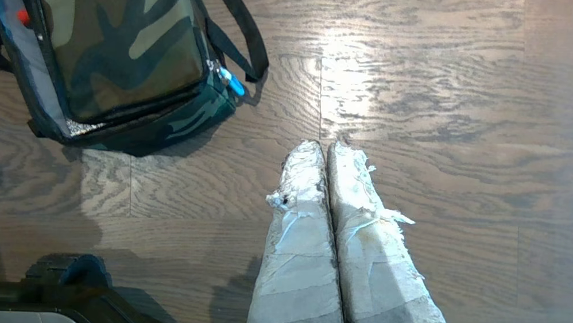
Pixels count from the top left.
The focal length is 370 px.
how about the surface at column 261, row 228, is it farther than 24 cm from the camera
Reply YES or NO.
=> YES
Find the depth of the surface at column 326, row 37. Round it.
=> About 57 cm
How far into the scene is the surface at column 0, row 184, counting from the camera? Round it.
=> About 58 cm
